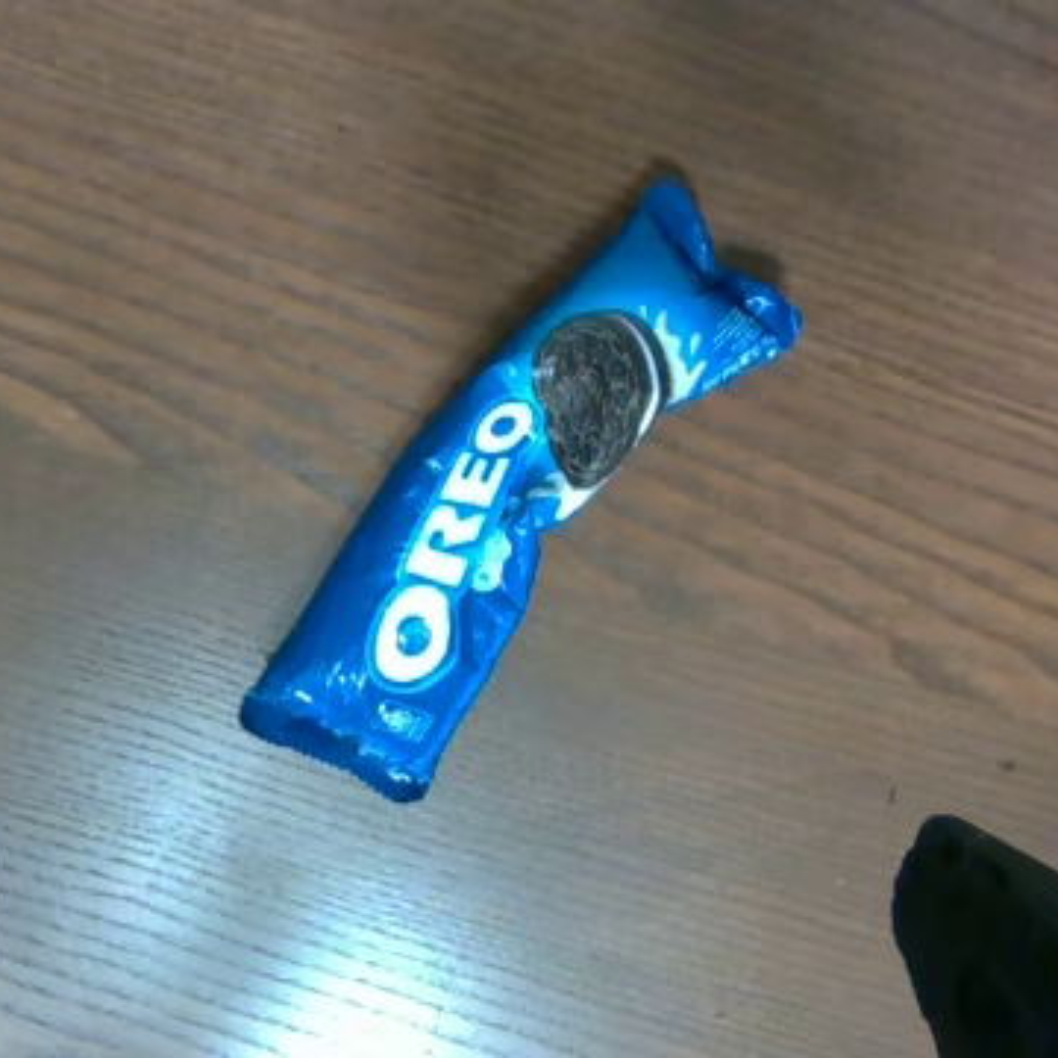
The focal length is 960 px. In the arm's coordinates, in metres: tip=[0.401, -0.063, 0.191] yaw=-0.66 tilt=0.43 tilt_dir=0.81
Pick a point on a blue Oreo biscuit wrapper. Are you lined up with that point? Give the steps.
Blue Oreo biscuit wrapper: at (662, 321)
Spot straight below the gripper: (408, 631)
Offset right in the picture ~ 0.069 m
Offset up in the picture ~ 0.086 m
Picture right, in the arm's axes = (cos(yaw), sin(yaw)) = (cos(-0.66), sin(-0.66)) = (0.790, -0.613)
Picture up, in the arm's axes = (-sin(yaw), cos(yaw)) = (0.613, 0.790)
Move = offset right * picture right + offset up * picture up = 0.069 * (0.790, -0.613) + 0.086 * (0.613, 0.790) = (0.107, 0.026) m
New position = tip + move = (0.401, -0.063) + (0.107, 0.026) = (0.508, -0.037) m
Length of the move = sqrt(0.107**2 + 0.026**2) = 0.110 m
Lined up (within 0.02 m)? 0.110 >= 0.02, so no
